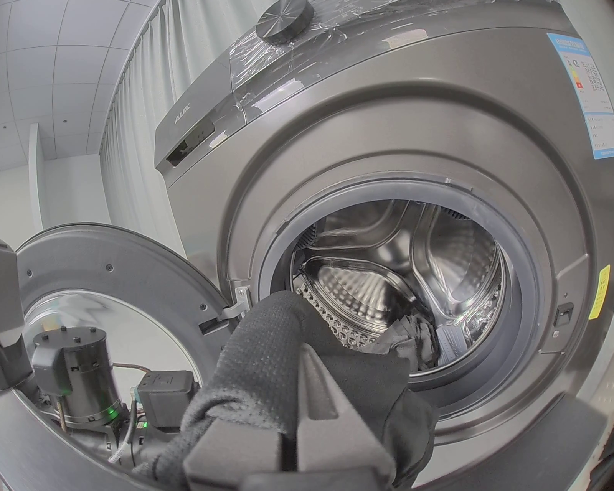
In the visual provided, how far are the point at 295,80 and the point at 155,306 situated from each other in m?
0.290

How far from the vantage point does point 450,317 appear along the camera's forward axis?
0.426 m

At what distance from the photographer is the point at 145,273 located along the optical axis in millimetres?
194

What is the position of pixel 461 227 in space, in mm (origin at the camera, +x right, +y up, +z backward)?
(336, 35, -379)

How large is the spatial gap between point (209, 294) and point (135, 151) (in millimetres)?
2151

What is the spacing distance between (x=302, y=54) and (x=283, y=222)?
0.531 feet

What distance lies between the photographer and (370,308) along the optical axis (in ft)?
1.725

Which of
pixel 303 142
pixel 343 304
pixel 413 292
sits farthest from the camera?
pixel 343 304

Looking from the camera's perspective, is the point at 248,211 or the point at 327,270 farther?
the point at 327,270

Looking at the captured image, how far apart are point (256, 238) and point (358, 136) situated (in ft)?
0.515

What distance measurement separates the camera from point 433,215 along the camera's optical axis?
0.388 m

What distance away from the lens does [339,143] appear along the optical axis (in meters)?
0.163

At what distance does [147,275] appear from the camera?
0.195m

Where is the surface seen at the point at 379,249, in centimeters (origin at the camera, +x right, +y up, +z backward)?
(16.7, -1.0, -45.4)

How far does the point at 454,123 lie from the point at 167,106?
163.0 centimetres

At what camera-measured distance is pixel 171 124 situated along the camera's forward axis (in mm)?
232

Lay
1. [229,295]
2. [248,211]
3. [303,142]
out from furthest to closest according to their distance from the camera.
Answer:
1. [229,295]
2. [248,211]
3. [303,142]

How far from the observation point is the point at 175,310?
0.693 feet

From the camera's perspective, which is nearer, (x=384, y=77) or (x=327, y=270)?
(x=384, y=77)

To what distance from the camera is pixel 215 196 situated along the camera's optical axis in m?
0.231

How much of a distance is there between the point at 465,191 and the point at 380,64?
0.116 meters

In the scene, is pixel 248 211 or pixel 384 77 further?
pixel 248 211

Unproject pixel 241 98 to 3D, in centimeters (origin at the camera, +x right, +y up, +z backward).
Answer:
(-6.4, 15.2, -16.9)
